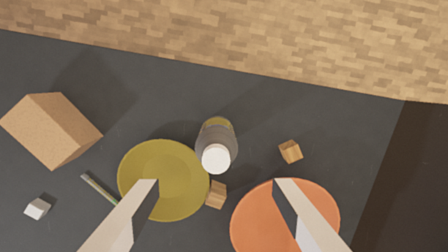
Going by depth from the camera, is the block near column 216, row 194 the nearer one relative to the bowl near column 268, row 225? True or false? True
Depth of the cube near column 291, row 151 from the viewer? The cube near column 291, row 151 sits about 30.4 cm away.
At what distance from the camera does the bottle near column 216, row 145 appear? Somewhere near 20.5 cm.
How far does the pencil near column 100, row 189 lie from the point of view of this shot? Depth: 33.2 cm.
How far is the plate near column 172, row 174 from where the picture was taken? Somewhere near 33.2 cm.
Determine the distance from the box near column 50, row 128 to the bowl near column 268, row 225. Best guess: 38.8 cm.
